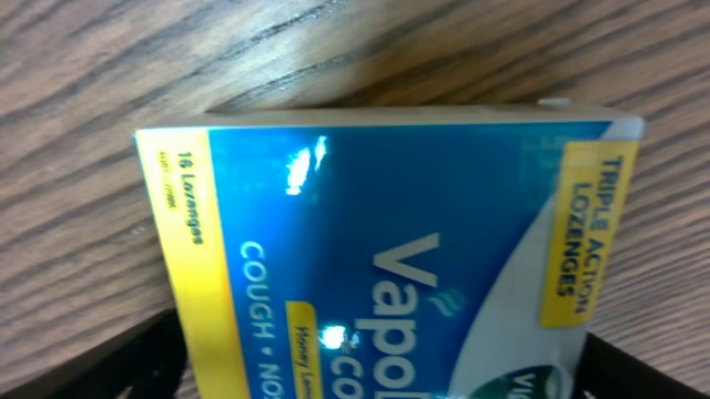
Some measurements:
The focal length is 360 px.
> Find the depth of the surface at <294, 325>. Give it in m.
Roughly 0.069 m.
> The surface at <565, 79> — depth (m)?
Roughly 0.078 m.
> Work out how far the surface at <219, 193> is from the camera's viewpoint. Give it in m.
Roughly 0.060 m.
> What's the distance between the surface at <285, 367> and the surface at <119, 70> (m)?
Roughly 0.074 m.
